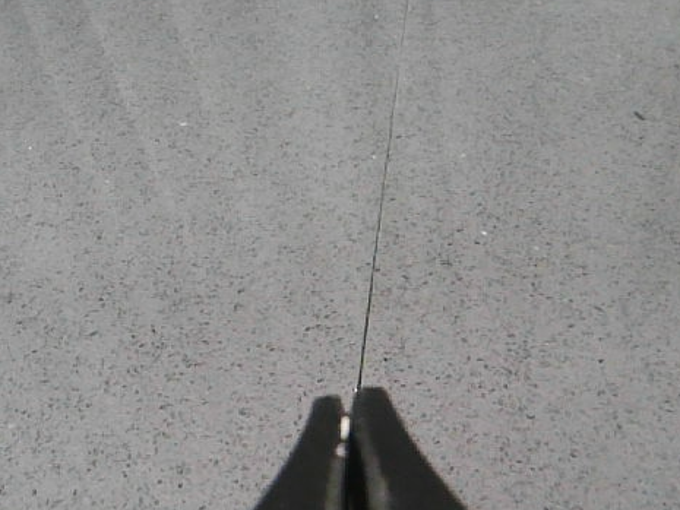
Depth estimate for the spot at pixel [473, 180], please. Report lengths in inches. 18.0
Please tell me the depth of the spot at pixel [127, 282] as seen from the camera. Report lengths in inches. 16.8
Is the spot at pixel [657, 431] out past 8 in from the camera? yes
